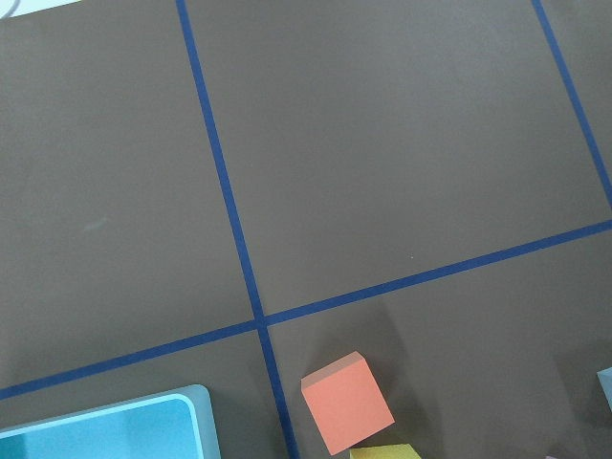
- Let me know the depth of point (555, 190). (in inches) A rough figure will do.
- Around 19 inches.
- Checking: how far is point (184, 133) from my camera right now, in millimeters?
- 483 millimeters, roughly.
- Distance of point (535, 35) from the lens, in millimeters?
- The depth is 512 millimeters.
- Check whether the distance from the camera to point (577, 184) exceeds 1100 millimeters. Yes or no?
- No.
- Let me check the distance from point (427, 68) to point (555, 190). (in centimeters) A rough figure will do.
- roughly 19 centimeters
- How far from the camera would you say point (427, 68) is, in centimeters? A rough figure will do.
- I'd estimate 50 centimeters.
